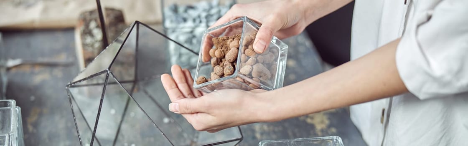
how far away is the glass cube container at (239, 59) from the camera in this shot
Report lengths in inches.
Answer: The glass cube container at (239, 59) sits about 30.3 inches away.
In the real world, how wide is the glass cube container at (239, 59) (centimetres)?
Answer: 10.8 centimetres wide.
